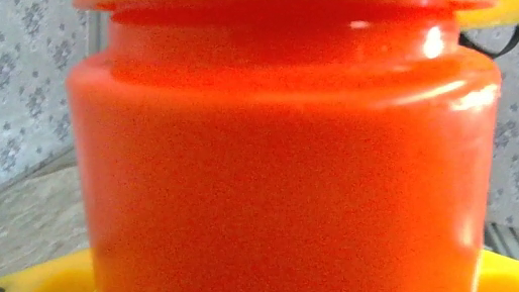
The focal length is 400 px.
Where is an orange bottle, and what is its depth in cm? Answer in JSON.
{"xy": [285, 111], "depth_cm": 4.3}
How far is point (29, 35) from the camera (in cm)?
57.2
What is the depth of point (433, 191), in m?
0.047
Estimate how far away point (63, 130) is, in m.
0.687
